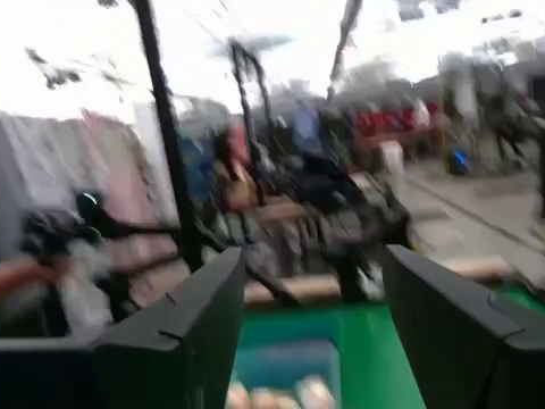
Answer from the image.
Camera distance of pixel (358, 132)? 4.67 m.
need distance pixel (344, 100) to pixel (391, 46) 0.84 m.
I'd like to know the distance between pixel (368, 65) and pixel (493, 127). 1.79 m.
How far away does pixel (391, 46) sit from the point where this was shot? 4.46 m.
